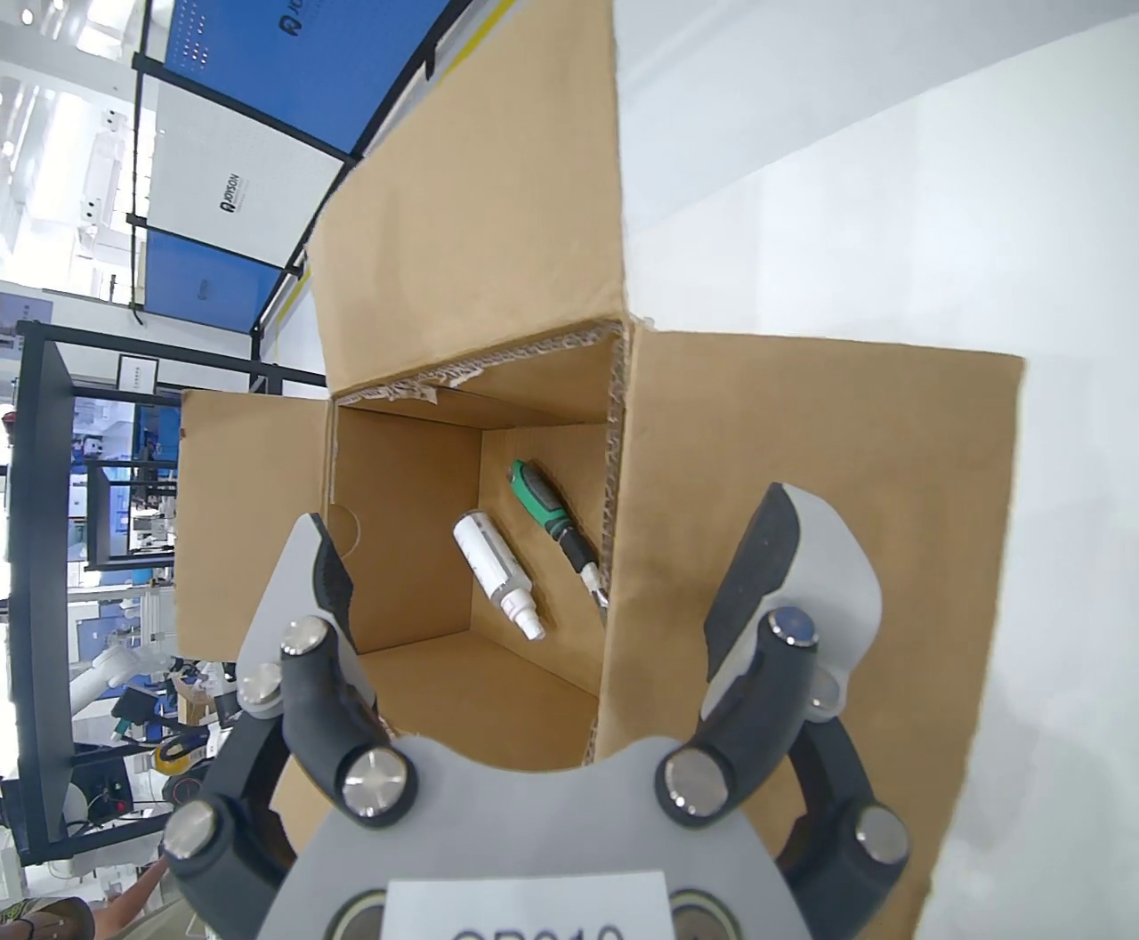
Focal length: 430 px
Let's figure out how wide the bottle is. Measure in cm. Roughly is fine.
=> 4 centimetres.
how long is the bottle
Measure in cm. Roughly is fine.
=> 13 centimetres.
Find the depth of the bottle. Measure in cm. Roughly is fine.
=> 39 centimetres.
